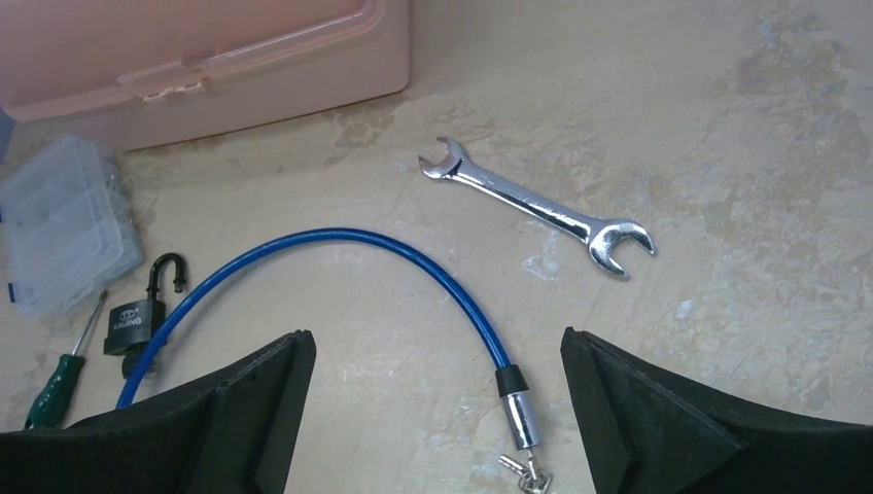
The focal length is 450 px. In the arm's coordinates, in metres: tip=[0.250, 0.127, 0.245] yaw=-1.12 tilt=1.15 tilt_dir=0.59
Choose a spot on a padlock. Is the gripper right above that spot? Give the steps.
Padlock: pixel (137, 318)
Where the gripper would land: (529, 371)
Gap right in the image ≈ -0.391 m
Gap up in the image ≈ 0.059 m
Image right, in the arm's axes = (cos(yaw), sin(yaw)) = (cos(-1.12), sin(-1.12)) = (0.436, -0.900)
Image up, in the arm's axes = (-sin(yaw), cos(yaw)) = (0.900, 0.436)
Move = gap right * image right + gap up * image up = -0.391 * (0.436, -0.900) + 0.059 * (0.900, 0.436) = (-0.117, 0.378) m
Goal = tip + move = (0.250, 0.127) + (-0.117, 0.378) = (0.133, 0.505) m
Length of the move = sqrt((-0.117)^2 + 0.378^2) = 0.396 m
Lined up (within 0.02 m)? 0.396 >= 0.02, so no
